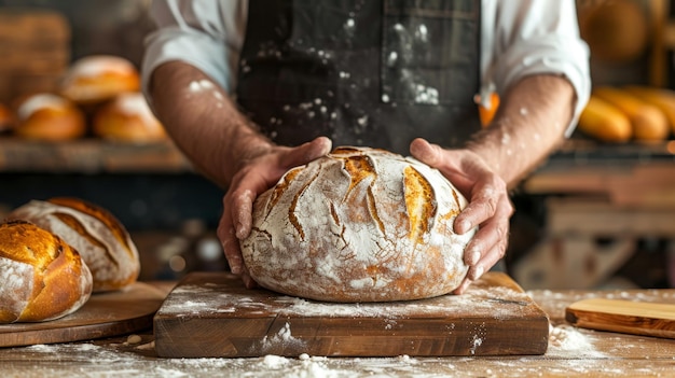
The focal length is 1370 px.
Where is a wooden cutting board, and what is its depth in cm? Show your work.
Location: (345, 327)
Edges: (154, 321), (546, 324)
Size in the image = √((546 − 154)² + (324 − 321)²) = 392 px
Actual size ≈ 41.0 cm
Distance from the camera = focal length × actual size ÷ size in the image = 1370 × 41.0 ÷ 392 = 143.3 cm
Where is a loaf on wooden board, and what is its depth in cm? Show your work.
Location: (358, 229)
Edges: (242, 242), (472, 232)
Size in the image = √((472 − 242)² + (242 − 232)²) = 230 px
Actual size ≈ 25.5 cm
Distance from the camera = focal length × actual size ÷ size in the image = 1370 × 25.5 ÷ 230 = 151.9 cm
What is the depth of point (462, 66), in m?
1.91
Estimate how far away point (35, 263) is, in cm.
149.8
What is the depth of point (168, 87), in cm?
186.0
